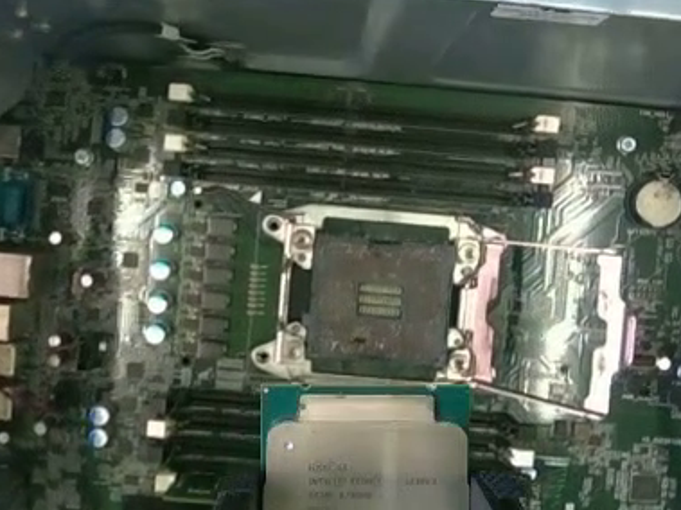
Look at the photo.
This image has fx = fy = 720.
**Seen from the camera, which is farther off, the point at 644,279 or the point at 396,478?**
point at 644,279

**What's the z-distance of the point at 35,193 from the camera? Answer in mm. Just the number.**
297

**Distance, the point at 566,248 to the point at 344,148? Answer in mm. Just the number.**
105

**What's the distance to the point at 344,148 from the camera position? Answer in mm. Just the number.**
300

